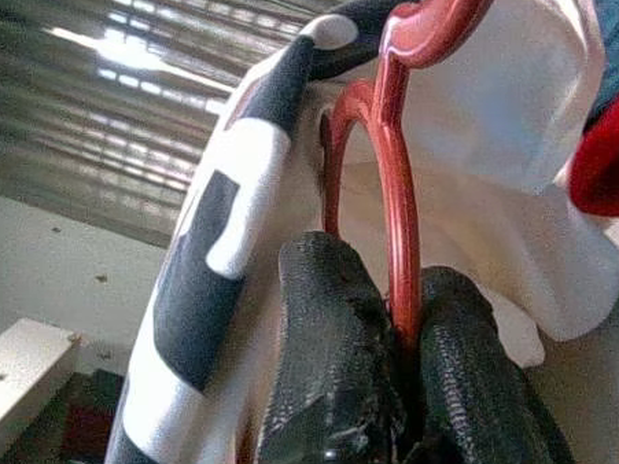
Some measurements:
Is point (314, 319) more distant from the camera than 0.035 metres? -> Yes
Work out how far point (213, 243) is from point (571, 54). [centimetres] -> 12.4 centimetres
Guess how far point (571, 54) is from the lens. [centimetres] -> 16.5 centimetres
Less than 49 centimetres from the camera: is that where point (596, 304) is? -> Yes
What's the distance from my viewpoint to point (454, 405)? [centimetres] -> 6.1 centimetres
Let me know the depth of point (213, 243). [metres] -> 0.119 metres
